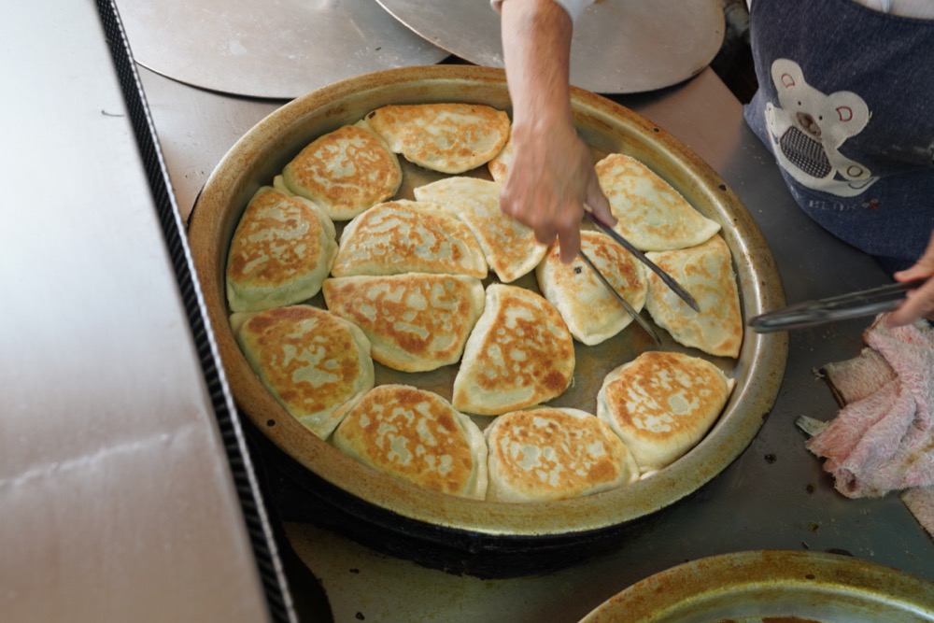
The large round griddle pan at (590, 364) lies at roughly 97.6 cm from the camera.
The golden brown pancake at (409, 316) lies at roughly 93.2 cm from the camera.
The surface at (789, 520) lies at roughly 93.6 cm from the camera.
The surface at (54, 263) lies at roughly 60.2 cm from the camera.
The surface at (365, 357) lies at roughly 90.9 cm from the camera.
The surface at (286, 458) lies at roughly 80.2 cm from the camera.
